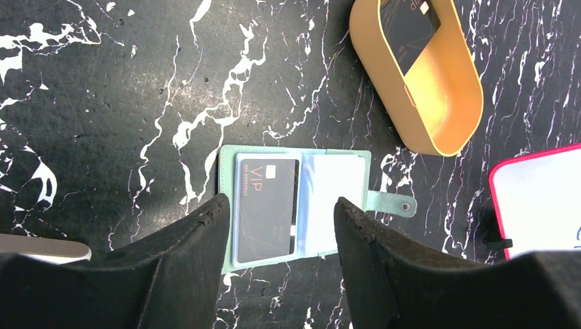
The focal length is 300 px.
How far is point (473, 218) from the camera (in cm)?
42.6
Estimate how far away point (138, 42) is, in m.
0.198
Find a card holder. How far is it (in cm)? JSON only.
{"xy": [334, 173], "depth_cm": 27.6}
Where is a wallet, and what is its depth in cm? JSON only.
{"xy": [283, 184], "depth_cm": 25.2}
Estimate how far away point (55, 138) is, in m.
0.182
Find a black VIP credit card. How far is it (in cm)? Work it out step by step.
Pixel: (267, 175)
Edge pixels: (266, 257), (268, 159)
Size in pixels = sqrt((268 - 266)^2 + (257 - 159)^2) = 98 px
Real size: about 8.4 cm
Depth = focal length * real size / size in pixels = 300 * 8.4 / 98 = 25.7 cm
